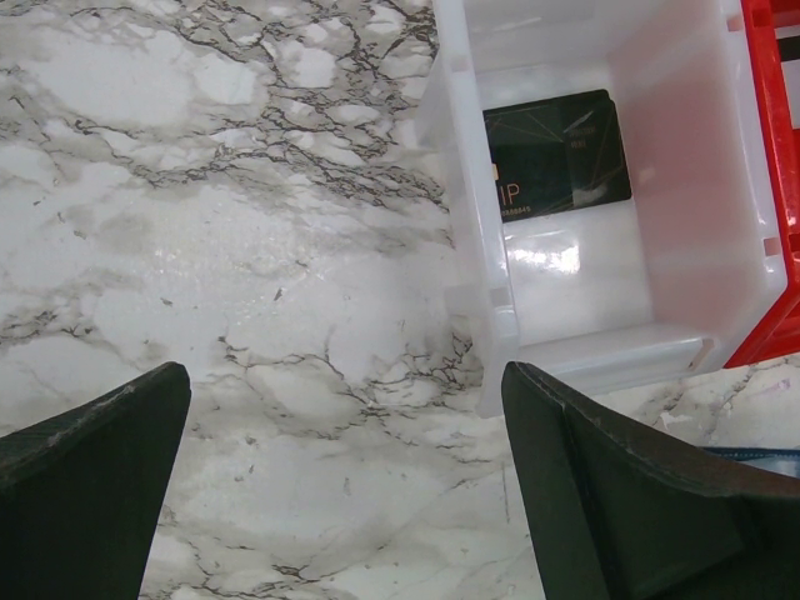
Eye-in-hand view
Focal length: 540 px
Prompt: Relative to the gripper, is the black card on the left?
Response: no

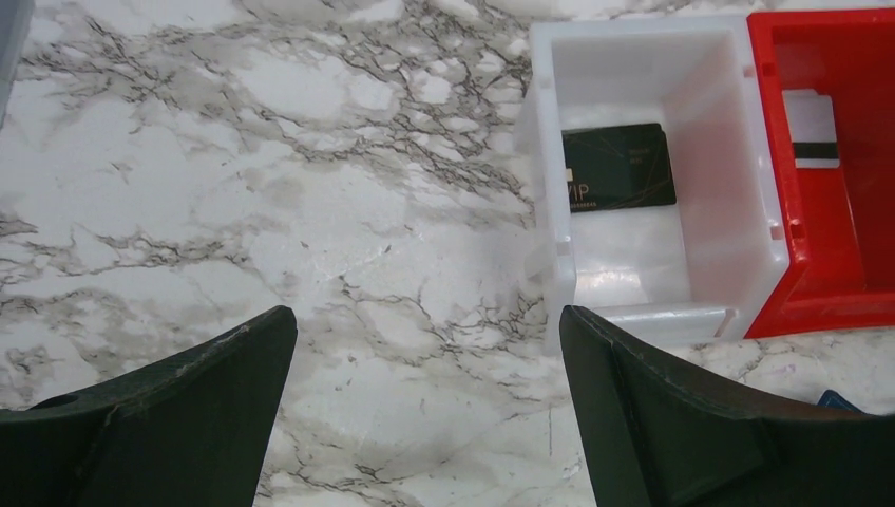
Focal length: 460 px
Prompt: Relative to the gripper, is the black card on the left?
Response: no

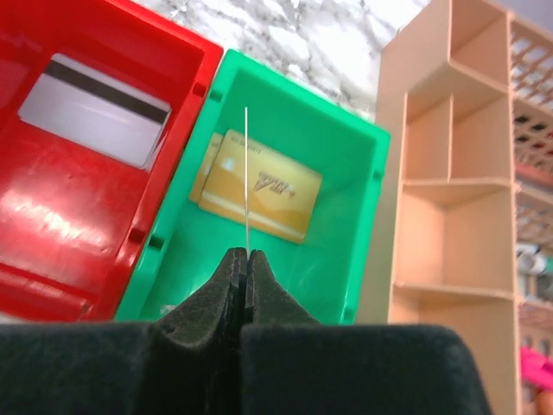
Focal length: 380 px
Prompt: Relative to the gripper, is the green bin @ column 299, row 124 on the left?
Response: no

